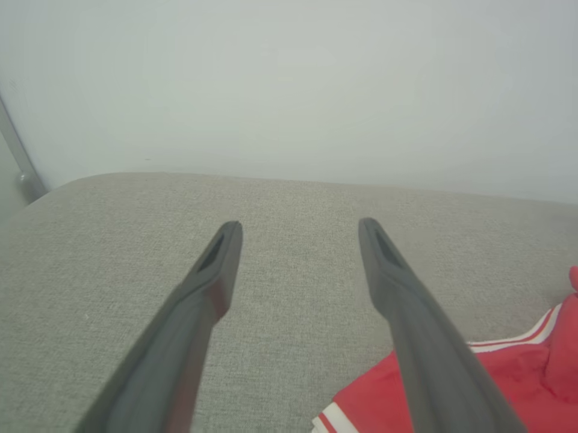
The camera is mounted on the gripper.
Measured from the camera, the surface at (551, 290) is 25.7 centimeters away.
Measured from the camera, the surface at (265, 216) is 35.2 centimeters away.
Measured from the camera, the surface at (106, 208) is 36.9 centimeters away.
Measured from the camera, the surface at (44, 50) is 53.4 centimeters away.
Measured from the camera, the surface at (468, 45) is 45.2 centimeters away.
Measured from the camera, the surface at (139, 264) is 28.8 centimeters away.
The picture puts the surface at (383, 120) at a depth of 53.8 centimeters.
